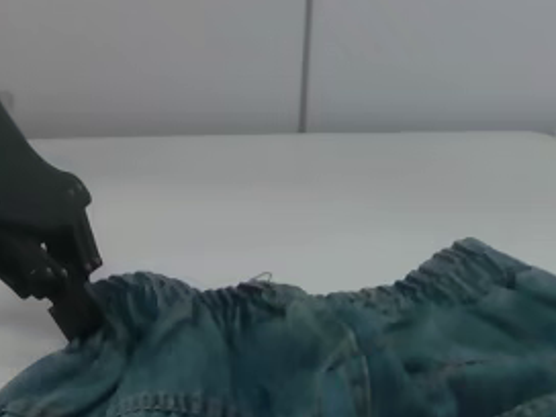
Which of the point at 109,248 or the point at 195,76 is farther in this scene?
the point at 195,76

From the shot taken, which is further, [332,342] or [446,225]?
[446,225]

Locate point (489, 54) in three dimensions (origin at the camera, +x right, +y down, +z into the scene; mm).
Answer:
(165, -120, 968)

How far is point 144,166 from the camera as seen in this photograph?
845 mm

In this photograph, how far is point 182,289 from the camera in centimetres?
58.6

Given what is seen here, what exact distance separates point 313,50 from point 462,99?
0.131m

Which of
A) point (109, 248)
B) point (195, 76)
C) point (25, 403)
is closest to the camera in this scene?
point (25, 403)

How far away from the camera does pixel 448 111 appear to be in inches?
38.45

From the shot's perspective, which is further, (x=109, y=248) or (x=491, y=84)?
(x=491, y=84)

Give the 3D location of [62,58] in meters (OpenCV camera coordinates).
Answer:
(-0.150, -0.105, 0.890)

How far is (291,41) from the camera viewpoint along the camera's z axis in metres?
0.925

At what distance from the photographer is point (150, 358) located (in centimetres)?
54.8

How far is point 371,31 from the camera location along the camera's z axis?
936 millimetres

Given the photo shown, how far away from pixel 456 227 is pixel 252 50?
245 millimetres

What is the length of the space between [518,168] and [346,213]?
0.562 ft

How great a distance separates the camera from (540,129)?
100.2 cm

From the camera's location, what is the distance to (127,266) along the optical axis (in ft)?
2.216

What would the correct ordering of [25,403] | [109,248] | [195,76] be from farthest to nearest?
1. [195,76]
2. [109,248]
3. [25,403]

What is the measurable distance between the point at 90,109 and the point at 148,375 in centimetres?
40.6

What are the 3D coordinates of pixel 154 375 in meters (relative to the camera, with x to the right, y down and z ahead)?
(-0.054, 0.072, 0.537)

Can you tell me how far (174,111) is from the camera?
923 mm

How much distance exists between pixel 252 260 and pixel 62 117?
0.274 meters

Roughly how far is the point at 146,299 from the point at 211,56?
0.371 meters
